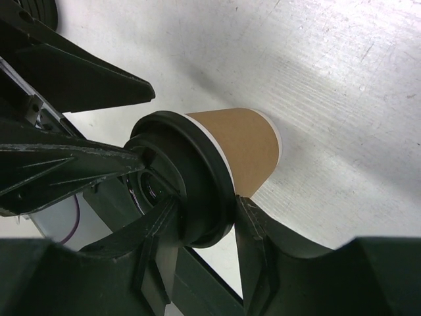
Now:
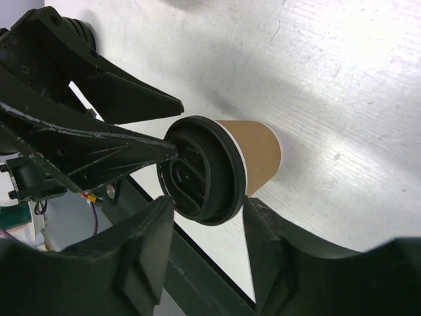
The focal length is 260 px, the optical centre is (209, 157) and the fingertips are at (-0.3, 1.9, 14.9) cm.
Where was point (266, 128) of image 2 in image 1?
[263, 120]
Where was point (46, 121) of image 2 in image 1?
out of view
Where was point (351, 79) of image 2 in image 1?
[387, 63]
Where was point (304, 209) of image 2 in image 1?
[310, 219]
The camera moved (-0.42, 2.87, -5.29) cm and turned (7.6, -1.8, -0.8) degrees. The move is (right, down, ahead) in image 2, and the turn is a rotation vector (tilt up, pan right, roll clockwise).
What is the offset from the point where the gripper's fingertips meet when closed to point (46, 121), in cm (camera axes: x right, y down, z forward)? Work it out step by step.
In image 1: out of view, so can't triangulate
Depth by eye ≈ 15.0 cm
Right of the camera = (x - centre x) × depth / focal length = (46 - 209) × 15.0 / 260 = -9.4 cm
Down from the camera = (y - centre y) × depth / focal length = (121 - 157) × 15.0 / 260 = -2.1 cm
From the fingertips = (right, down, depth) - fingertips = (-9.4, -2.1, 15.0) - (-0.3, 1.9, 14.9) = (-9.1, -4.0, 0.1) cm
Between the fingers? no
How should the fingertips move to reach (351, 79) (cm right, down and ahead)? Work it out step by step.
In image 1: (387, 63)
Lens distortion: small
Corrected for the turn = (387, 63) rotated by (-7.6, 1.8, 0.8) degrees = (393, 101)
Shift in x = 393 - 351 = 42 px
Pixels from centre = 393 - 209 = 184 px
Depth = (focal length × move right - pixels from centre × move ahead) / shift = (260 × (-0.42) - 184 × (-5.29)) / 42 = (-109.2 - (-973.36)) / 42 = 864.16 / 42 = 20.6 cm
Right of the camera ≈ 11.4 cm
Down from the camera ≈ -6.2 cm
From the fingertips = (right, down, depth) - fingertips = (11.4, -6.2, 20.6) - (-0.3, 1.9, 14.9) = (11.7, -8.1, 5.7) cm
Between the fingers? no
